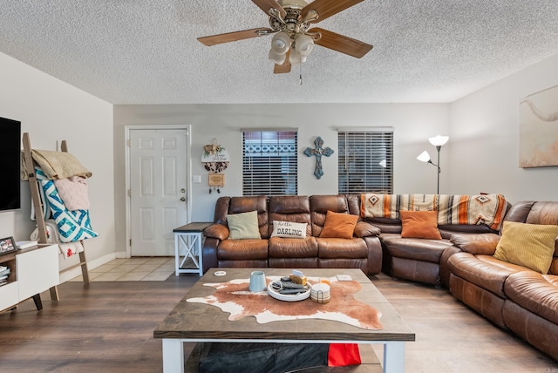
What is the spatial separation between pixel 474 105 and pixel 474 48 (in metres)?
1.46

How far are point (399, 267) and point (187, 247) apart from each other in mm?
2778

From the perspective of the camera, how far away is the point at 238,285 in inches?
72.1

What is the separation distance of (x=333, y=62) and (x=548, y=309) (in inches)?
101

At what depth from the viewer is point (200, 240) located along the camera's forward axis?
3742 millimetres

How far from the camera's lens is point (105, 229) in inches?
150

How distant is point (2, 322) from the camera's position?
2.17m

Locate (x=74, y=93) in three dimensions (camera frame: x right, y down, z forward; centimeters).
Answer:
(-263, -120, 328)

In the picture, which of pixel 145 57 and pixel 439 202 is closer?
pixel 145 57

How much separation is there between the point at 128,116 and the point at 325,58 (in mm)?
3182

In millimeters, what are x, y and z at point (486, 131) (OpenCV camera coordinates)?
(2736, -728, 3350)

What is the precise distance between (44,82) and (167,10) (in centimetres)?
210

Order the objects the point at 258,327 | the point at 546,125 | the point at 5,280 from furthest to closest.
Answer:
1. the point at 546,125
2. the point at 5,280
3. the point at 258,327

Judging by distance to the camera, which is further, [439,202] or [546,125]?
[439,202]

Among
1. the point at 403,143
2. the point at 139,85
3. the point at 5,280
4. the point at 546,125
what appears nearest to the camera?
the point at 5,280

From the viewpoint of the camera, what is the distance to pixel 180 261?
3771 mm

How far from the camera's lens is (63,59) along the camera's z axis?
8.35 ft

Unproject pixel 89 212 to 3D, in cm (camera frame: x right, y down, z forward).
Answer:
(-256, 35, 343)

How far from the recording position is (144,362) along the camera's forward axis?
1.68 metres

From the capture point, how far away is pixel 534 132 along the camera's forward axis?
8.90ft

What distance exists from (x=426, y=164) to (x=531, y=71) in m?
1.61

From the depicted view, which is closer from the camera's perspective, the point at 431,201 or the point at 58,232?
the point at 58,232

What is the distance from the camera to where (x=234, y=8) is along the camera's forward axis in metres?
1.82
